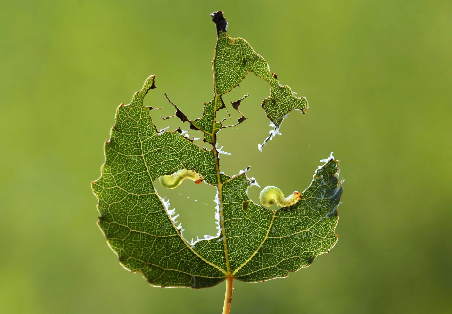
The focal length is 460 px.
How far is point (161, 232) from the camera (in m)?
0.090
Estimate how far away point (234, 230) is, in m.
0.093
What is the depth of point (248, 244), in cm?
9.2
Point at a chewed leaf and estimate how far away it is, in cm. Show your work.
Position in the image: (236, 214)
Endpoints: (105, 146), (333, 242)
Apparent span = √((333 - 105)² + (242 - 146)²) = 247 px
True span ≈ 4.9 cm
Distance = focal length × true span / apparent span = 460 × 4.9 / 247 = 9.1 cm
